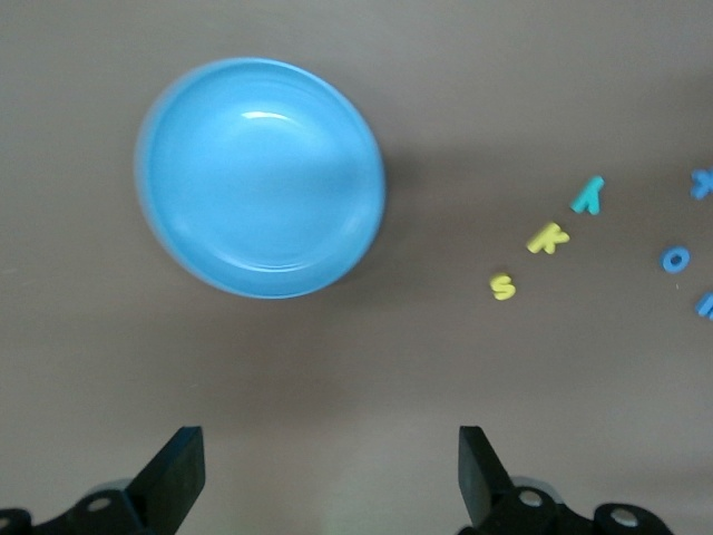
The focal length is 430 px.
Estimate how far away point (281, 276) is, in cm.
39.4
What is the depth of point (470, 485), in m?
0.132
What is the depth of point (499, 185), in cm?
38.4
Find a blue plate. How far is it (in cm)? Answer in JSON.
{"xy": [261, 169], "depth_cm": 36.7}
